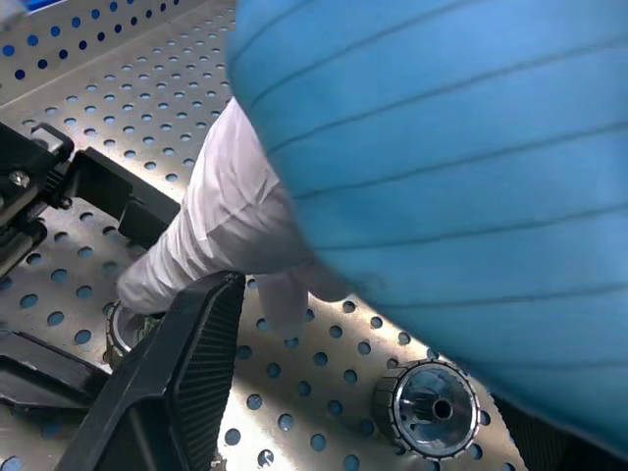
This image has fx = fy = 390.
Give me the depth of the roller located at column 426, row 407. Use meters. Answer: About 0.160 meters.
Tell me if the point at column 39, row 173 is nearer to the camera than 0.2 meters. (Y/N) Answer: Y.
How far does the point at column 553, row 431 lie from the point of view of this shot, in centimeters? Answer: About 6.5 centimeters.
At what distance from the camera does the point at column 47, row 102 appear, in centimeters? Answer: About 24.9 centimeters.
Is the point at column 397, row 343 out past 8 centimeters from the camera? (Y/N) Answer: Y.
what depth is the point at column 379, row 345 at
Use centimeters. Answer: About 19.3 centimeters.
